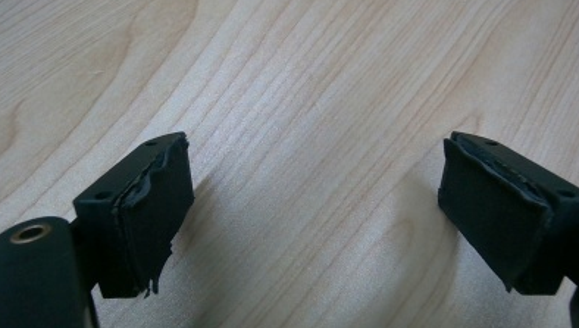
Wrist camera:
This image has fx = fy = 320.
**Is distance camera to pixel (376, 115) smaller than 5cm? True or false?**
false

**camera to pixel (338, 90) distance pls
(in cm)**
~11.7cm

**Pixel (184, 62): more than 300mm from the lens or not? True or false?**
false

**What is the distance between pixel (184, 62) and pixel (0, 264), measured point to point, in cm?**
~8.8cm

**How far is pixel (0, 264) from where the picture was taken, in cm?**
~5.5cm

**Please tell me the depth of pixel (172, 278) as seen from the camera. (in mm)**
~91mm

